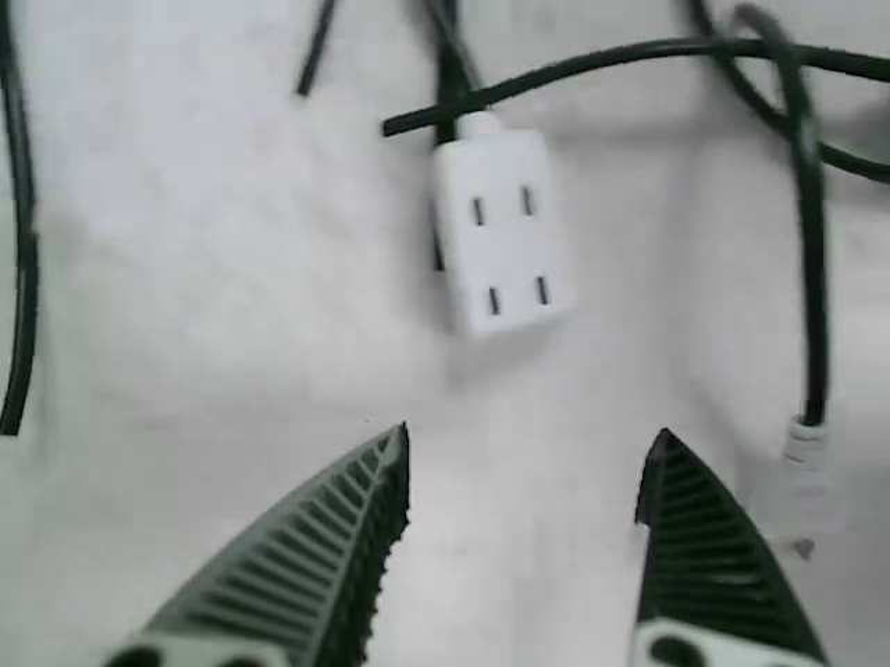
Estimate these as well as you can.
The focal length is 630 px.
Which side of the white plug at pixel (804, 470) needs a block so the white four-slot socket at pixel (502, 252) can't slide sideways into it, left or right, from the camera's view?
left
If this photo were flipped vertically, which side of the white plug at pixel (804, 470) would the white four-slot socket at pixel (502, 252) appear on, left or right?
left
